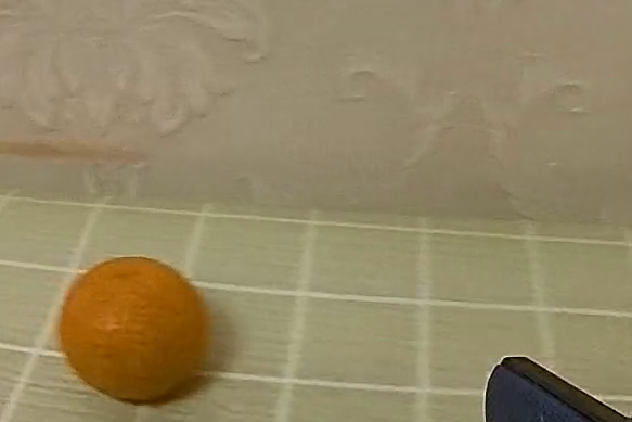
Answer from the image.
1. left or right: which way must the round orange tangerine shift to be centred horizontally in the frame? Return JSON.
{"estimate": "right"}
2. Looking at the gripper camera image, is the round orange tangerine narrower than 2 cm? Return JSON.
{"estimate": false}
